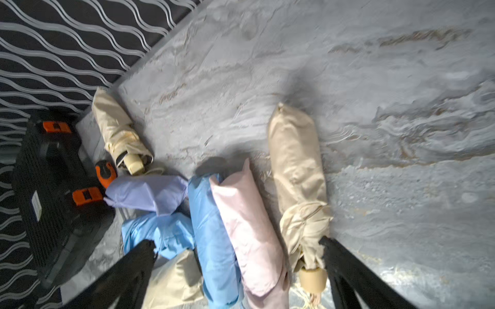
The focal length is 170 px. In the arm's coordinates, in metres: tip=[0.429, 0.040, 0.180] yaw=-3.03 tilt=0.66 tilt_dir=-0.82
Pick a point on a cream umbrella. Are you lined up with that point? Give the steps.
Cream umbrella: pixel (293, 136)
Where the gripper would land if lowered vertically: (283, 203)
Gap right in the picture ≈ 0.013 m
Gap up in the picture ≈ 0.071 m
Picture right, in the arm's axes = (cos(yaw), sin(yaw)) = (cos(-3.03), sin(-3.03)) = (-0.994, -0.111)
Picture up, in the arm's axes = (-sin(yaw), cos(yaw)) = (0.111, -0.994)
Move = gap right * picture right + gap up * picture up = 0.013 * (-0.994, -0.111) + 0.071 * (0.111, -0.994) = (-0.005, -0.072) m
Target = tip + move = (0.429, 0.040) + (-0.005, -0.072) = (0.424, -0.032) m
Length of the move = sqrt((-0.005)^2 + (-0.072)^2) = 0.072 m
Lined up (within 0.02 m)? 0.072 >= 0.02, so no
